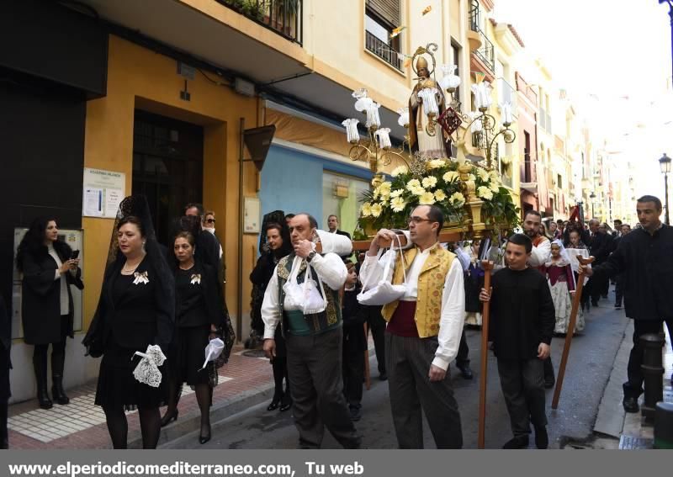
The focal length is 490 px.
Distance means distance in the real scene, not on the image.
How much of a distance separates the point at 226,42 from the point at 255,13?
2.01 ft

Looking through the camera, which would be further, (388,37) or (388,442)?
(388,37)

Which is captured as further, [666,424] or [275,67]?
[275,67]

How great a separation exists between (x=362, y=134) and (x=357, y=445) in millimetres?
9026

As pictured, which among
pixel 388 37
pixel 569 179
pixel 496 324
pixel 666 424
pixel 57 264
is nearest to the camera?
pixel 666 424

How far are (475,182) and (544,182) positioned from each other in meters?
25.9

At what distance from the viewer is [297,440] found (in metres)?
4.40

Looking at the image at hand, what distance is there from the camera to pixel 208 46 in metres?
7.12

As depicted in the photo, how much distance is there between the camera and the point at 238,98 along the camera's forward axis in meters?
8.37

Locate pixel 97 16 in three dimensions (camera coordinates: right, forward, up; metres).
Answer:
(-2.91, 5.96, 2.70)

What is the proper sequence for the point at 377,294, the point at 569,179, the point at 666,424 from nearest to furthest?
the point at 666,424 < the point at 377,294 < the point at 569,179

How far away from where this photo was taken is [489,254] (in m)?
5.31

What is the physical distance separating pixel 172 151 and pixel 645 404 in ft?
23.4

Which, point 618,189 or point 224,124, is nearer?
point 224,124

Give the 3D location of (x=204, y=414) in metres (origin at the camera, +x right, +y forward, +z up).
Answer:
(-1.20, 4.46, -1.60)

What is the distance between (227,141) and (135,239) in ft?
16.6

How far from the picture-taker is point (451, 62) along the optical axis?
14781mm

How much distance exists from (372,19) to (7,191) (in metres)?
8.79

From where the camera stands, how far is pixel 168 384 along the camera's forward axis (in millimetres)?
3566

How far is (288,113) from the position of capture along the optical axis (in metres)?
9.48

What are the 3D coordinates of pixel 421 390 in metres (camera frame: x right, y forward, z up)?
(0.57, 3.34, -1.03)

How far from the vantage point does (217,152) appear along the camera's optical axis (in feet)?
27.1

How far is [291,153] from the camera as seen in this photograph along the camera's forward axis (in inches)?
380
